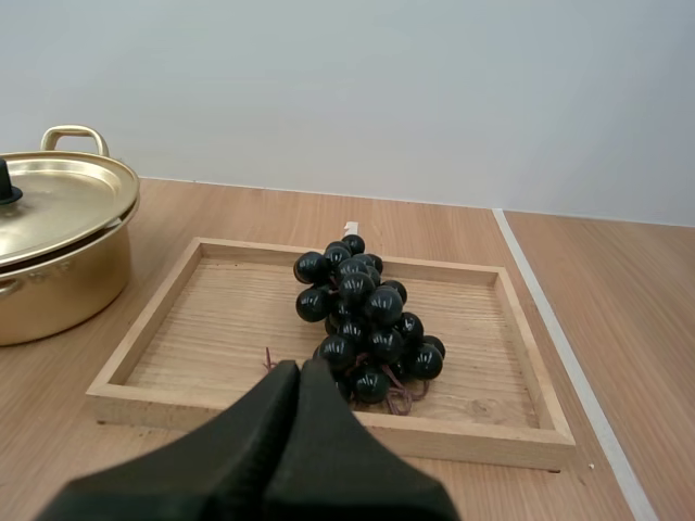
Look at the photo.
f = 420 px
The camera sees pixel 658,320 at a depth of 13.5 inches.
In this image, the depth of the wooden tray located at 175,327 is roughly 11.4 inches.
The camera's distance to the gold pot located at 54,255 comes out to 9.7 inches.
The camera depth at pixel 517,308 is 12.1 inches.
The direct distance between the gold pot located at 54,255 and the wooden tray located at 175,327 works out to 3.3 inches.
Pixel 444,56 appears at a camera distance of 15.6 inches.
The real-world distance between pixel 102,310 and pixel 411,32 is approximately 13.9 inches.
